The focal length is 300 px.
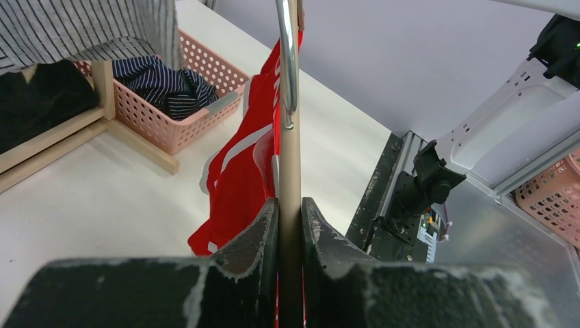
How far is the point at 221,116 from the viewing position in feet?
1.799

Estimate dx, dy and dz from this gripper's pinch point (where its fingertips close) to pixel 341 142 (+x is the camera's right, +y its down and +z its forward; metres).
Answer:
(0.112, -0.071, 0.546)

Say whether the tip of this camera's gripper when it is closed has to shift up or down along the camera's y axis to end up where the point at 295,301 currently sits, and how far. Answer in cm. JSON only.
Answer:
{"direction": "down", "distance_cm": 3.2}

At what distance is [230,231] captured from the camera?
230mm

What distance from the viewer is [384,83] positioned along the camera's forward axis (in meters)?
0.822

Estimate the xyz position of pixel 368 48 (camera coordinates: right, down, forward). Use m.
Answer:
(0.198, -0.314, 0.792)

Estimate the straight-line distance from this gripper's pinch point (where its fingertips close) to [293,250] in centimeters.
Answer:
3.6

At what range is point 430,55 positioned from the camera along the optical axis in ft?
2.415

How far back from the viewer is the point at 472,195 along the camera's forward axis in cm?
76.8

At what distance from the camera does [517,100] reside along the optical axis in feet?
1.386

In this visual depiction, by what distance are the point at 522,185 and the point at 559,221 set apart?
4.79 inches

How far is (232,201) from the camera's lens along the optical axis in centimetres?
22.5

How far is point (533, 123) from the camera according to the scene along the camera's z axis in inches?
27.85

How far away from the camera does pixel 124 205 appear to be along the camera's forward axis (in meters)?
0.399

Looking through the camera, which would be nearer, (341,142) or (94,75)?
(94,75)

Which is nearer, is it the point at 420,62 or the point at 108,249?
the point at 108,249

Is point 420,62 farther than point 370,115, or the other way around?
point 370,115

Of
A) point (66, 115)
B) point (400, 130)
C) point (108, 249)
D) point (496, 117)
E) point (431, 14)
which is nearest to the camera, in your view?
point (108, 249)

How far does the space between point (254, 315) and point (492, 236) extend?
0.793 meters

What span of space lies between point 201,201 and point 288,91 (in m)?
0.355

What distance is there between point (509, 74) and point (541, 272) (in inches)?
18.27

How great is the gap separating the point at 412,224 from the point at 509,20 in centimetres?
49.3

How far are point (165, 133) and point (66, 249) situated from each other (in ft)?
0.621

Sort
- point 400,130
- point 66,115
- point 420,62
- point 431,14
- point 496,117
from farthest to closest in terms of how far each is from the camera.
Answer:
point 400,130 > point 420,62 > point 431,14 > point 496,117 > point 66,115

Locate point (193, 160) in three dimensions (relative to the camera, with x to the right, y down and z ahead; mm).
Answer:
(-169, -8, 493)

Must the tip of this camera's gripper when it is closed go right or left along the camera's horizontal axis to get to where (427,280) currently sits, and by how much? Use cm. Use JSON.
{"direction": "right", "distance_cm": 1.7}

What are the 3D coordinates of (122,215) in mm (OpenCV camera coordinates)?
(-228, 67, 389)
